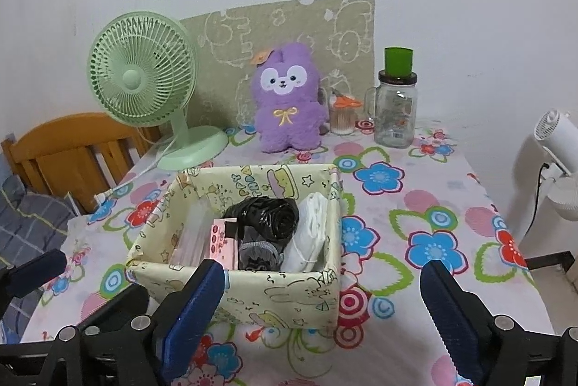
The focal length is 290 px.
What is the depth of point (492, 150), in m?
0.68
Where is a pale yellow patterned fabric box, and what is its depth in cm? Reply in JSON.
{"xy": [276, 299], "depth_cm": 21.9}
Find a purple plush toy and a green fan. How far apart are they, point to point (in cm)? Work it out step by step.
Purple plush toy: at (289, 117), depth ~ 51.3 cm
Green fan: at (142, 69), depth ~ 36.2 cm
Offset in the image plane ~ 23.4 cm
Depth offset = 51.3 - 36.2 = 15.1 cm
Distance = sqrt(offset in the image plane**2 + depth offset**2) = sqrt(23.4**2 + 15.1**2) = 27.8 cm
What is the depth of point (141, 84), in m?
0.38
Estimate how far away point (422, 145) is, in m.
0.54
